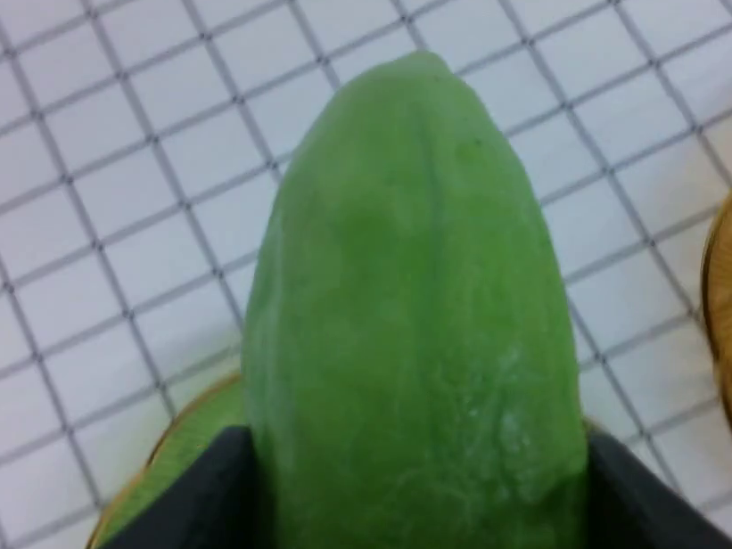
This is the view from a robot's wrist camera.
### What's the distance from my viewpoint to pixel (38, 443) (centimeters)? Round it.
38

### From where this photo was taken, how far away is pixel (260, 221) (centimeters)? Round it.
40

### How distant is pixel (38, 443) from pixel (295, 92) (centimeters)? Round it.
21

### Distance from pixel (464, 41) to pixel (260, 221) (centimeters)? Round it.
14

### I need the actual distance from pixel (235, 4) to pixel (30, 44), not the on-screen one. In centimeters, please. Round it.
11

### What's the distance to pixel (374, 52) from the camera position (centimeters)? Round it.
41

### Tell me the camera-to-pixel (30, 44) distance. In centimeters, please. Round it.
43

